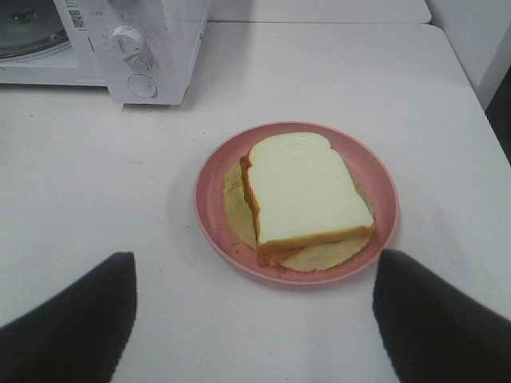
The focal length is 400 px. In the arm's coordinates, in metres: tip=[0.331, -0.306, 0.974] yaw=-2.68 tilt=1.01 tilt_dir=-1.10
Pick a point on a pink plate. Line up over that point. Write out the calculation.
Pink plate: pixel (211, 200)
Where the gripper would land: below the picture
Gap right in the picture ≈ -0.046 m
Gap up in the picture ≈ 0.191 m
Picture right, in the arm's axes = (cos(yaw), sin(yaw)) = (cos(-2.68), sin(-2.68)) = (-0.895, -0.445)
Picture up, in the arm's axes = (-sin(yaw), cos(yaw)) = (0.445, -0.895)
Move = gap right * picture right + gap up * picture up = -0.046 * (-0.895, -0.445) + 0.191 * (0.445, -0.895) = (0.126, -0.150) m
Target = tip + move = (0.331, -0.306) + (0.126, -0.150) = (0.457, -0.456) m
Length of the move = sqrt(0.126^2 + (-0.150)^2) = 0.196 m
Lined up before moving (within 0.02 m)? 0.196 >= 0.02, so no
